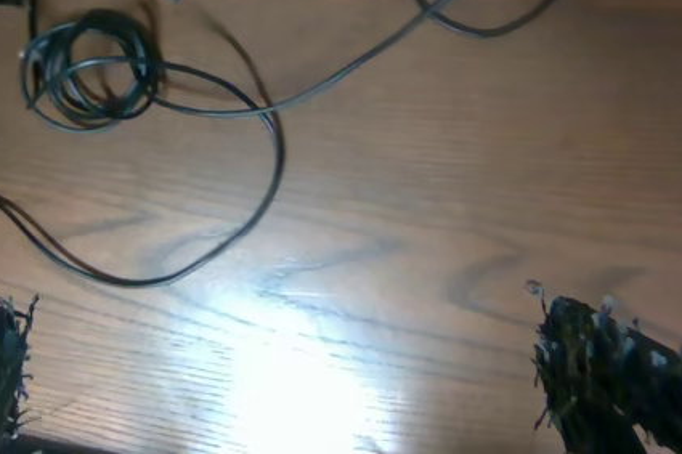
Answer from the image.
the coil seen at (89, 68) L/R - Left.
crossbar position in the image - Crossbar not visible.
